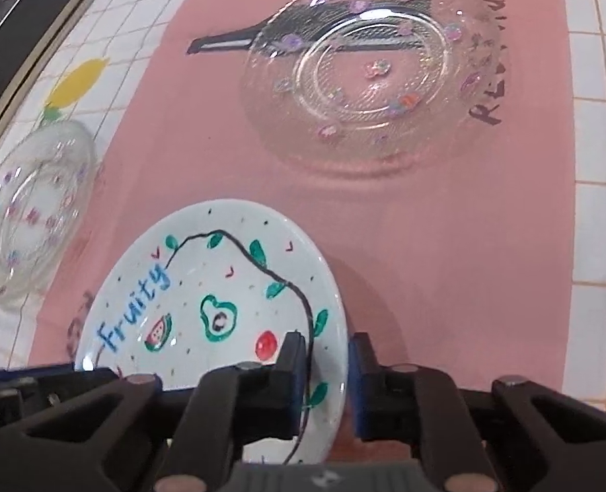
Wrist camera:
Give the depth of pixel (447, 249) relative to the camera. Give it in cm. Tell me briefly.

Maybe 21.2 cm.

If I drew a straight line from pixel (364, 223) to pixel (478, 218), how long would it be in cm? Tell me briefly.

Somewhere around 5.3 cm.

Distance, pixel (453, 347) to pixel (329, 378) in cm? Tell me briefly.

Estimated: 7.1 cm.

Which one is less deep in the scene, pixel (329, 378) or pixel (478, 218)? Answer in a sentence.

Pixel (329, 378) is nearer.

